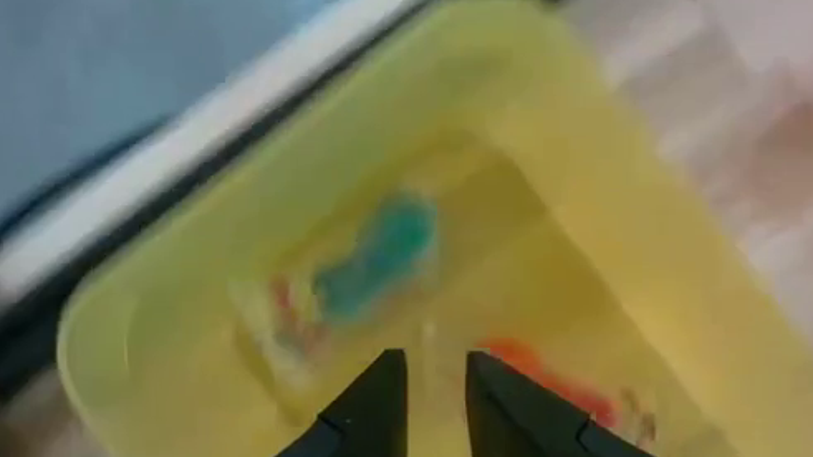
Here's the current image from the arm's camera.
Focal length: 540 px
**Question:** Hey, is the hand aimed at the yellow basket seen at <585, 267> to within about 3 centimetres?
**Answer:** Nope.

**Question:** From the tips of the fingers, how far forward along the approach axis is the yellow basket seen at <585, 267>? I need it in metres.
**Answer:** 0.061 metres.

